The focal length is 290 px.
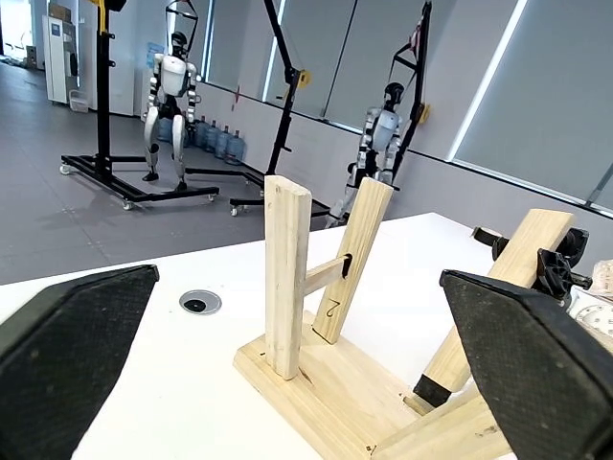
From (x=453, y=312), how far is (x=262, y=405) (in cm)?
28.1

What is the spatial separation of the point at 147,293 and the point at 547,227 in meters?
0.352

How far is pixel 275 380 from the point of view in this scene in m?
0.312

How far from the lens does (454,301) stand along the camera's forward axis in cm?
8.9

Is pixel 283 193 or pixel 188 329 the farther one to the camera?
pixel 188 329

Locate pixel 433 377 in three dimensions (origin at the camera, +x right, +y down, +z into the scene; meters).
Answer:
(0.136, 0.135, 0.313)

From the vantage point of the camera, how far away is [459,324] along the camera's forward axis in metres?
0.086

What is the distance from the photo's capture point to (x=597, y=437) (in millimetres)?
45

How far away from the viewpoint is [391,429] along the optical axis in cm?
29.8

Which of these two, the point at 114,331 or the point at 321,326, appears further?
the point at 321,326

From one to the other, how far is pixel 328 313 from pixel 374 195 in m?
0.163

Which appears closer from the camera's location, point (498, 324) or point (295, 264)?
point (498, 324)

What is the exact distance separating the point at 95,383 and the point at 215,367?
0.293 m

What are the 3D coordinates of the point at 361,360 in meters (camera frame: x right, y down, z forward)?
(0.071, 0.141, 0.376)

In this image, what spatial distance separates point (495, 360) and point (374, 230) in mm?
280

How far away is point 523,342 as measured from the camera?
61 millimetres

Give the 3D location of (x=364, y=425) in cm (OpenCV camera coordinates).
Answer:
(5.9, 17.6, 29.4)

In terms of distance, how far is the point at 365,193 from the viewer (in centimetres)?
33.7

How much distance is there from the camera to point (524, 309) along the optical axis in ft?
0.204

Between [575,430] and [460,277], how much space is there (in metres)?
0.045

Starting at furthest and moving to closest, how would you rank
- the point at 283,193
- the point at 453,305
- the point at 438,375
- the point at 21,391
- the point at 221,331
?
the point at 221,331, the point at 438,375, the point at 283,193, the point at 453,305, the point at 21,391

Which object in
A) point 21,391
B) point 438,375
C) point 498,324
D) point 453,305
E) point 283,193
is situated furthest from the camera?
point 438,375

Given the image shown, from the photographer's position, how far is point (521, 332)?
0.062m
